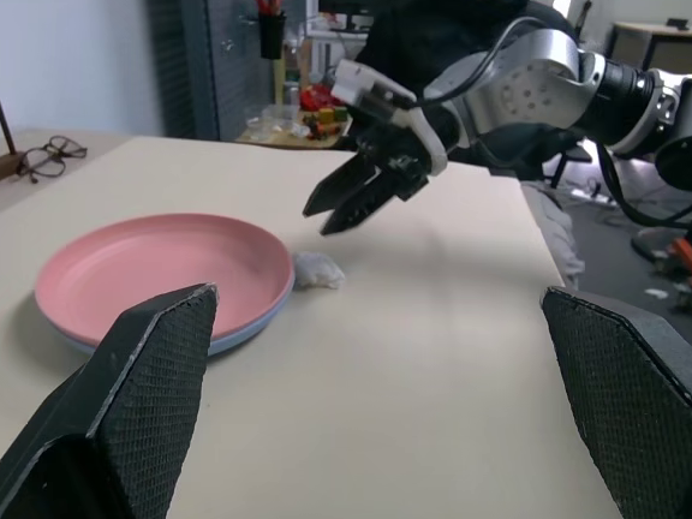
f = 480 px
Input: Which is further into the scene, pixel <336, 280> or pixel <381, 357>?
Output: pixel <336, 280>
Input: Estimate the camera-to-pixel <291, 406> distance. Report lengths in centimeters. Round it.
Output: 29cm
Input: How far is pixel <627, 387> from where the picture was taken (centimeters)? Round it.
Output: 7cm
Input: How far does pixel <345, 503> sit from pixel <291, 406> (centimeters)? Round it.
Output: 7cm
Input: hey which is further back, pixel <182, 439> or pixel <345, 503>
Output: pixel <345, 503>
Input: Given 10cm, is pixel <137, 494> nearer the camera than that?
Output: yes
